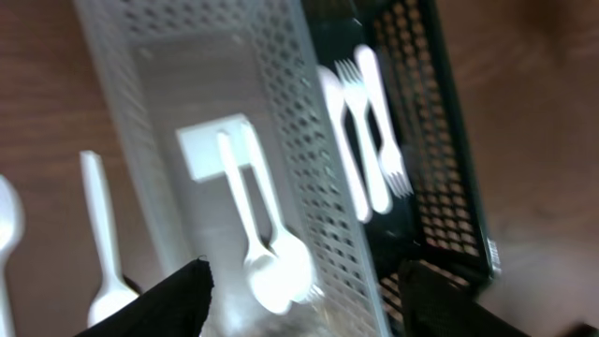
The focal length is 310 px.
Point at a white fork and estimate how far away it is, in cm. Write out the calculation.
Location: (354, 90)
Edge pixels: (346, 60), (385, 212)
Span in pixels = √((385 - 346)² + (212 - 60)²) = 157 px
Real span ≈ 16.1 cm
Distance from the camera = focal length × real span / span in pixels = 310 × 16.1 / 157 = 31.8 cm
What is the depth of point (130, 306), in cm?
6.4
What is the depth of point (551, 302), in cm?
42.2
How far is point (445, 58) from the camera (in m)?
0.253
